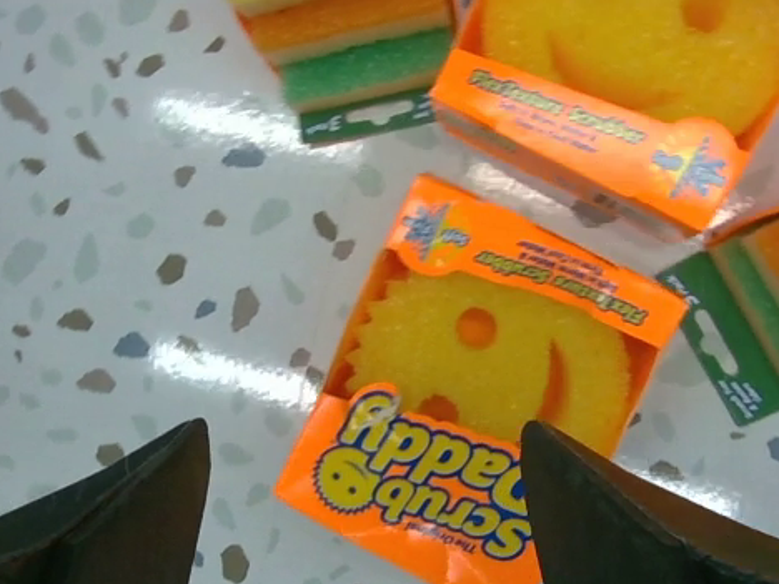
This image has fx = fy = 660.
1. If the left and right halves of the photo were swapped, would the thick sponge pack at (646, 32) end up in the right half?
No
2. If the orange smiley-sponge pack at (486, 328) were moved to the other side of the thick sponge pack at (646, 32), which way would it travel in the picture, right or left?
Right
